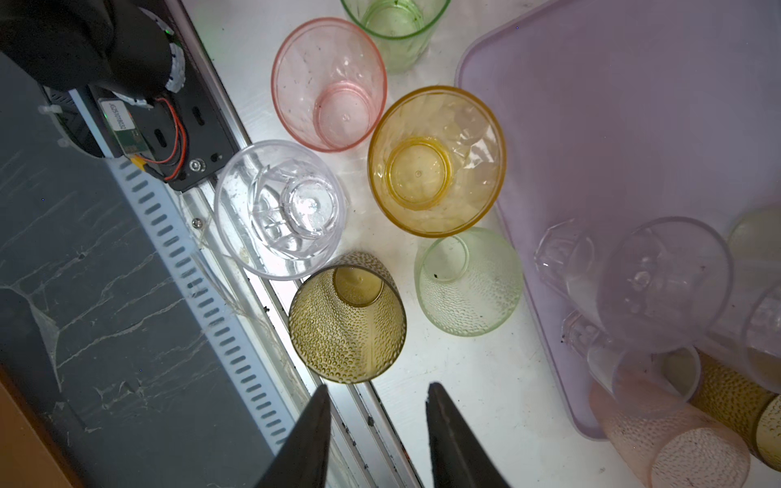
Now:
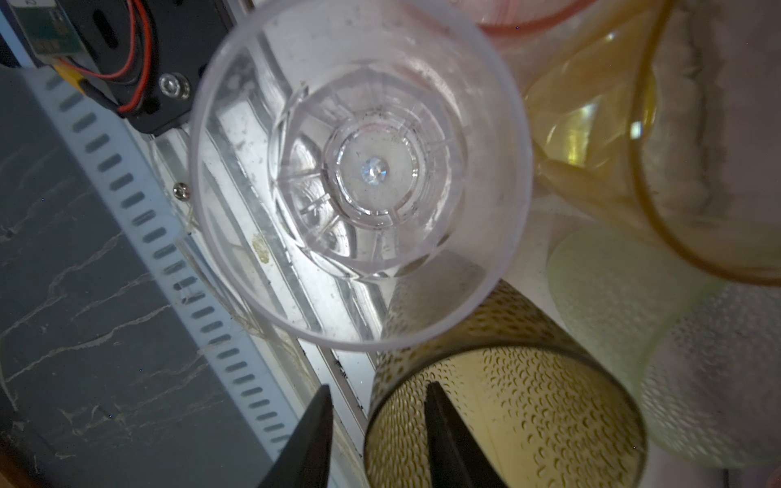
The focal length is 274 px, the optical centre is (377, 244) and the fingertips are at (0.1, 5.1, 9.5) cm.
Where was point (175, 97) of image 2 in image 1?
[197, 171]
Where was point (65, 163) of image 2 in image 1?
[125, 210]
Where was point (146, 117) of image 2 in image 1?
[179, 182]
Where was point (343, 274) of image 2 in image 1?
[290, 258]
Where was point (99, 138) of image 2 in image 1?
[148, 194]
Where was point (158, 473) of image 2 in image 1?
[165, 437]
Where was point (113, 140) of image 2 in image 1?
[157, 195]
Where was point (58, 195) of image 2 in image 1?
[118, 230]
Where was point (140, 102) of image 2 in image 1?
[177, 174]
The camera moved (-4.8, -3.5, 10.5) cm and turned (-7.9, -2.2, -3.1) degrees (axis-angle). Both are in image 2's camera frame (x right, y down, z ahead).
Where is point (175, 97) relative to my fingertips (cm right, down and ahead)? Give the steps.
Match in image 1: (197, 171)
Lens distortion: small
Corrected for the turn = (197, 171) rotated by (7.9, 2.2, 3.1) degrees = (209, 121)
Parallax in x = 209 - 175 = 34 px
Pixels from centre = 209 - 377 = -168 px
Depth = (focal length * move right - pixels from centre * move ahead) / parallax = (274 * (-4.8) - (-168) * 10.5) / 34 = (-1315.2 - (-1764)) / 34 = 448.8 / 34 = 13.2 cm
Right of the camera: about -9.7 cm
Down from the camera: about -6.7 cm
From the fingertips = (right, down, depth) - fingertips = (-9.7, -6.7, 13.2) - (0.1, 5.1, 9.5) = (-9.8, -11.8, 3.7) cm
Would closing now pinch that exact spot? no
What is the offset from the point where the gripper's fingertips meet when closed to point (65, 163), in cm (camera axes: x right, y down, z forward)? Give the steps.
Match in image 1: (125, 210)
Lens distortion: small
Corrected for the turn = (125, 210) rotated by (7.9, 2.2, 3.1) degrees = (140, 159)
Parallax in x = 140 - 65 = 75 px
Pixels from centre = 140 - 377 = -237 px
Depth = (focal length * move right - pixels from centre * move ahead) / parallax = (274 * (-4.8) - (-237) * 10.5) / 75 = (-1315.2 - (-2488.5)) / 75 = 1173.3 / 75 = 15.6 cm
Right of the camera: about -17.8 cm
Down from the camera: about -4.3 cm
From the fingertips = (right, down, depth) - fingertips = (-17.8, -4.3, 15.6) - (0.1, 5.1, 9.5) = (-17.9, -9.4, 6.1) cm
Would closing now pinch that exact spot? no
